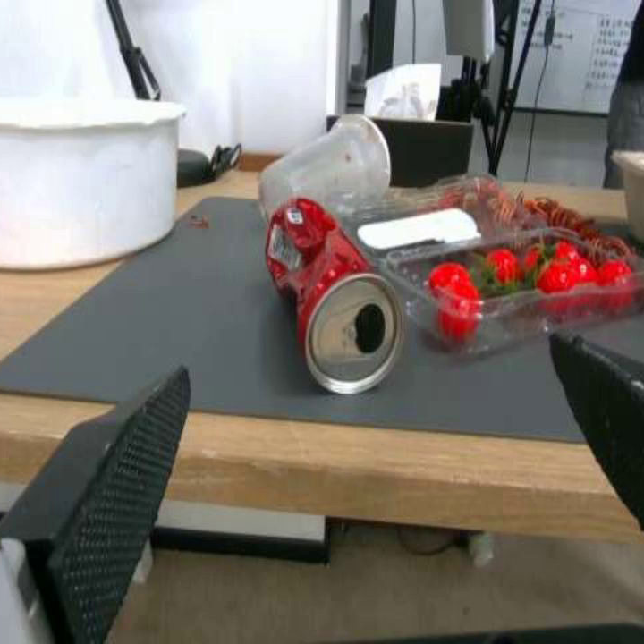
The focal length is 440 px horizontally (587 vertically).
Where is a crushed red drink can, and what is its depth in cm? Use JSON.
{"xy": [347, 305], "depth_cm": 22.1}
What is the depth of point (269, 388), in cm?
23.8
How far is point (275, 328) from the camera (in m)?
0.295
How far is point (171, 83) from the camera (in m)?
0.783
